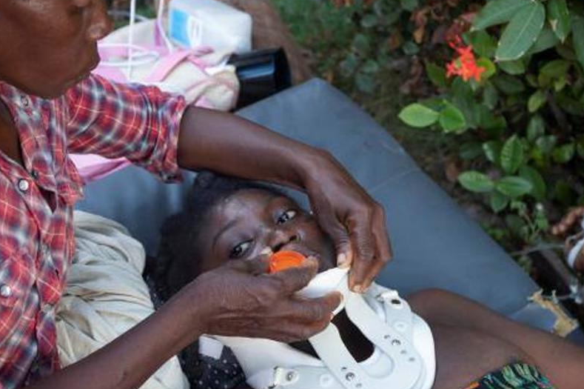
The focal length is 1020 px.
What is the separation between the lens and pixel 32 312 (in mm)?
1692

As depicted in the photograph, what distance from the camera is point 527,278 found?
2760mm

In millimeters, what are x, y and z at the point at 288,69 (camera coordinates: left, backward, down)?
(13, -3390, -413)

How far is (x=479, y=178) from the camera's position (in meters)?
3.12

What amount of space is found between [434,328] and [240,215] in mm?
489

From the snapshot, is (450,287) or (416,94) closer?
(450,287)

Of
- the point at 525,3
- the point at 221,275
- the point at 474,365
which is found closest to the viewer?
the point at 221,275

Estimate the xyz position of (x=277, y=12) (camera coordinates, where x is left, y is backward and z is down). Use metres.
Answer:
(0.06, -4.16, -0.74)

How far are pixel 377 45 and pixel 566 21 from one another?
59.7 inches

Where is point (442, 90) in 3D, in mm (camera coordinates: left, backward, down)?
(-545, -3735, -375)

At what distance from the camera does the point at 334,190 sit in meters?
2.14

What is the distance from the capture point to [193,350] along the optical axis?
7.60ft

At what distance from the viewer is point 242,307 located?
1.68 metres

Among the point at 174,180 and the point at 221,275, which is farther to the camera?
the point at 174,180

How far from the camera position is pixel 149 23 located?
142 inches

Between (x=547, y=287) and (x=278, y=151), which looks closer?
(x=278, y=151)

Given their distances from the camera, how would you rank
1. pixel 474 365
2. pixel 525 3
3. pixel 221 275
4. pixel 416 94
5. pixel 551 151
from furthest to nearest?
pixel 416 94
pixel 551 151
pixel 525 3
pixel 474 365
pixel 221 275

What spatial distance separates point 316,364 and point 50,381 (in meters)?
0.66

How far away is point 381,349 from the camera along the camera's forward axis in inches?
81.1

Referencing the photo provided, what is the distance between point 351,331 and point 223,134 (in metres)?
0.53

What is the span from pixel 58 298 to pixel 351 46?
2693mm

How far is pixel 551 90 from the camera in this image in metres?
3.24

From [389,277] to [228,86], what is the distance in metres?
0.86
